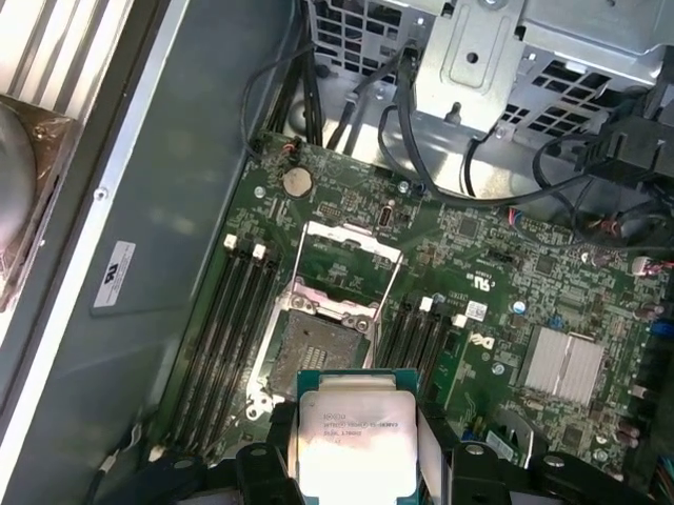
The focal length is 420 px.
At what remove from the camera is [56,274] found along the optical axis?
143 mm

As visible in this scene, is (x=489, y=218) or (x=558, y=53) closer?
(x=558, y=53)

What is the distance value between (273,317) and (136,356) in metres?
0.09

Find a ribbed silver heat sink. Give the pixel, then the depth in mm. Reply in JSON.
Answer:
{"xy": [563, 363], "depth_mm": 272}

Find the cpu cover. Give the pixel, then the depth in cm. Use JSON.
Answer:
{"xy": [333, 306], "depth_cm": 28.1}

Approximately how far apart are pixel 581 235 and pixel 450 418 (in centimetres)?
15.2

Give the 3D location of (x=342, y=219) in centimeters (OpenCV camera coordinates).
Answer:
(0.6, -2.6, 29.2)

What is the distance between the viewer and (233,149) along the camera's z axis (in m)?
0.27

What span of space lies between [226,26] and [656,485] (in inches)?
14.37

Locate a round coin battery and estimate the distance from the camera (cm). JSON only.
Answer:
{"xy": [298, 181], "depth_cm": 28.8}

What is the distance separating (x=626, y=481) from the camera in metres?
0.27

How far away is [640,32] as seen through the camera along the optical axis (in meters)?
0.21

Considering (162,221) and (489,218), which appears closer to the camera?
(162,221)

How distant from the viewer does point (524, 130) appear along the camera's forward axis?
11.96 inches

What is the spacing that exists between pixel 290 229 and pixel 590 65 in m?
0.20

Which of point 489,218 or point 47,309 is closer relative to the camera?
point 47,309

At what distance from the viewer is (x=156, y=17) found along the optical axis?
148 mm

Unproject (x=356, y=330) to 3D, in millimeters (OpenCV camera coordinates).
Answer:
(15, 50, 282)

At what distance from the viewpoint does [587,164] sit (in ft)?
0.78

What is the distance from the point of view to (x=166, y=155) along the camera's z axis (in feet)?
0.60
